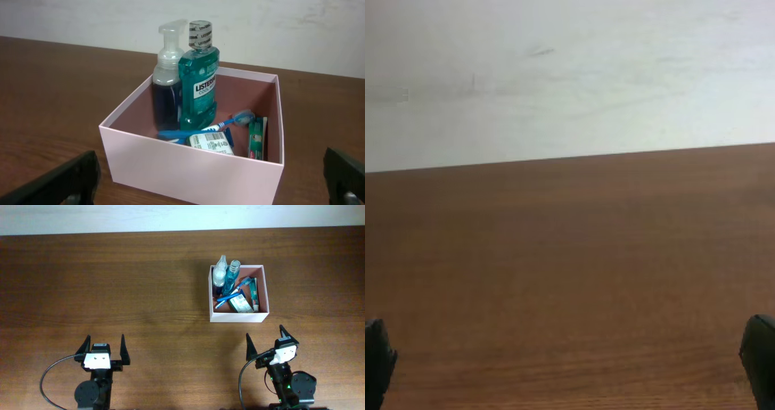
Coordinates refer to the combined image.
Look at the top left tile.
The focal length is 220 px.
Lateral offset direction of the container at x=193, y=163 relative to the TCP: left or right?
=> Left.
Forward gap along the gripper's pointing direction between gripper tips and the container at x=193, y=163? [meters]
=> Around 0.097 m.
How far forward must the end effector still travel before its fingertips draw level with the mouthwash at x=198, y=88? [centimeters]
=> Around 21.6 cm.
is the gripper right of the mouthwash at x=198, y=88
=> Yes.
